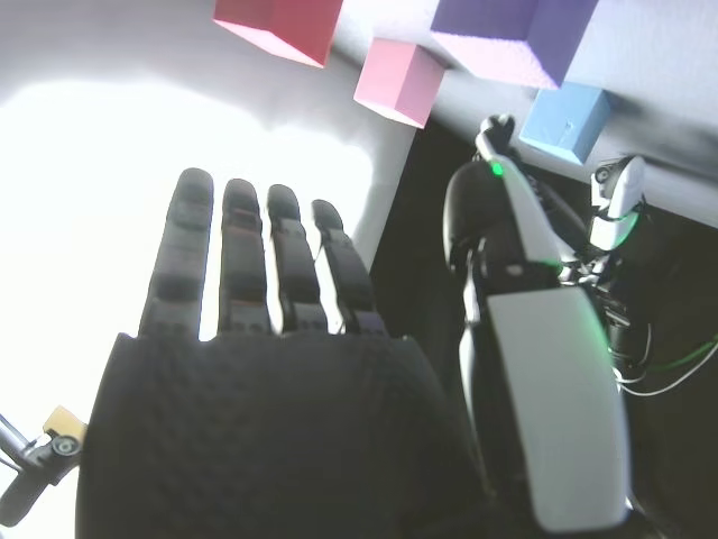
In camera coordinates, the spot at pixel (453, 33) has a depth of 5.5 inches.
